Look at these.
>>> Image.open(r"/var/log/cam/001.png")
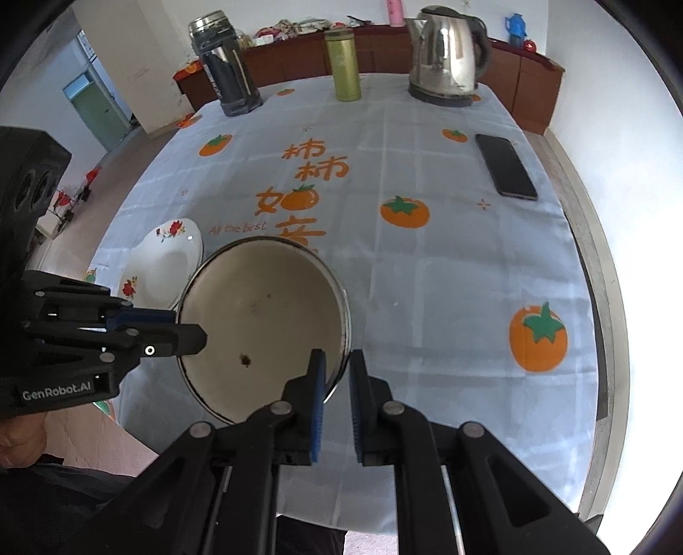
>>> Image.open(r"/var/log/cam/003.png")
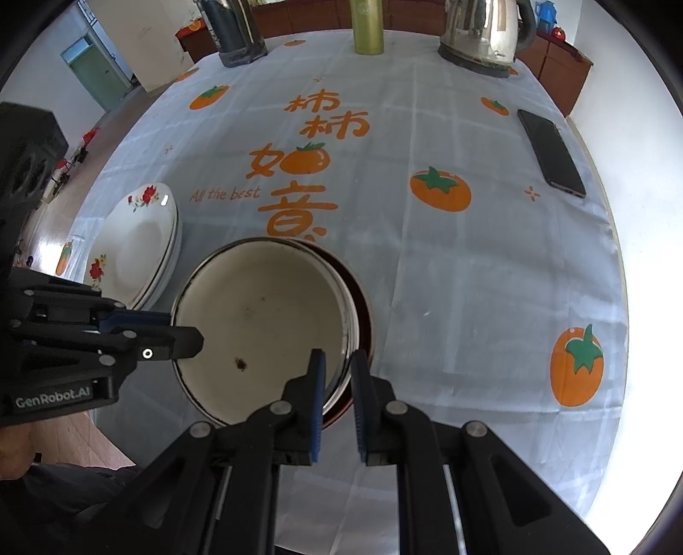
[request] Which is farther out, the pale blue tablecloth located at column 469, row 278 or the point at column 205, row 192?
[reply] The point at column 205, row 192
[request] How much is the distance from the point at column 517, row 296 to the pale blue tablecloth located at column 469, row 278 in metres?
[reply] 0.050 meters
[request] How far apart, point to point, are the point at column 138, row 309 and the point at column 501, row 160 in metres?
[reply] 0.424 meters
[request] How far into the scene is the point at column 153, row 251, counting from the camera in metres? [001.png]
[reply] 0.345 meters
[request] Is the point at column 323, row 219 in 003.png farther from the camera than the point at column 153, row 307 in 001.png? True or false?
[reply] False
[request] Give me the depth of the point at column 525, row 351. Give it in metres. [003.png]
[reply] 0.176 meters
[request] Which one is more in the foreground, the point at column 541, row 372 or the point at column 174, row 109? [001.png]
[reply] The point at column 541, row 372
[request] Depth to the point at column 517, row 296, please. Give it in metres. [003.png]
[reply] 0.190 meters
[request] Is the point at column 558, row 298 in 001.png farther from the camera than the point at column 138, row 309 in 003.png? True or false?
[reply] True
